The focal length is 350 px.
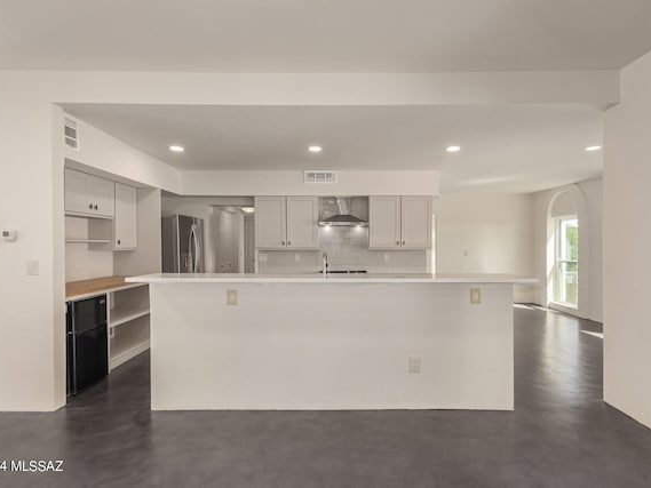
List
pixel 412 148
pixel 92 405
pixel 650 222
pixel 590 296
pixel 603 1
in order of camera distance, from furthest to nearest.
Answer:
pixel 590 296, pixel 412 148, pixel 92 405, pixel 650 222, pixel 603 1

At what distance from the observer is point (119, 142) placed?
3.75 metres

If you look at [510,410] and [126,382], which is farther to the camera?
[126,382]

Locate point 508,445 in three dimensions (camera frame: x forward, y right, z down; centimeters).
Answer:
(231, 121, 133)

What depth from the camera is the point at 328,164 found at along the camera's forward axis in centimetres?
498

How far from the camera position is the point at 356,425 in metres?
2.57

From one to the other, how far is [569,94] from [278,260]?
4.30m

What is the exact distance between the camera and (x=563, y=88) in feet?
8.99

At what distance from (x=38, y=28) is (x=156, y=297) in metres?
1.94

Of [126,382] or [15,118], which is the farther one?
[126,382]

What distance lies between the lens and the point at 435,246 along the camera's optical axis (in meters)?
7.88

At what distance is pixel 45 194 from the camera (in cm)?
281

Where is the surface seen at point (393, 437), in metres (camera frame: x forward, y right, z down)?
(2.41, 0.47, 1.33)

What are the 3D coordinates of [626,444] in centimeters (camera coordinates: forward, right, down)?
(231, 201, 133)

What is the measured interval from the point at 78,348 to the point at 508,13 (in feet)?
13.6

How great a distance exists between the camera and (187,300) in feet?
9.46

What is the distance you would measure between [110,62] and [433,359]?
11.0 feet

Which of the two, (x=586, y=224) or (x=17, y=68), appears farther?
(x=586, y=224)

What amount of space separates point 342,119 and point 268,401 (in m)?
2.47

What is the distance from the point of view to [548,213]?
7.24 m

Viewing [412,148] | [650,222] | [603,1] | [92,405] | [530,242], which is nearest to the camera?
[603,1]

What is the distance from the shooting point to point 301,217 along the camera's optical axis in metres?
5.51

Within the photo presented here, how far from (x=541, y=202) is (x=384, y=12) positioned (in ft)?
22.7
